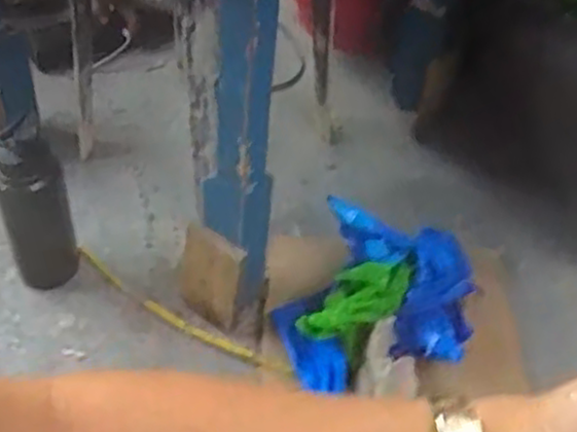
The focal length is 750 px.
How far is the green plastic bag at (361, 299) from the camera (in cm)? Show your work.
Edge pixels: (296, 326), (413, 270)
Actual size ~ 15.6 cm
Apparent size = sqrt((413 - 296)**2 + (326 - 270)**2) = 130 px
Distance = focal length * actual size / apparent size = 750 * 15.6 / 130 = 90.0 cm
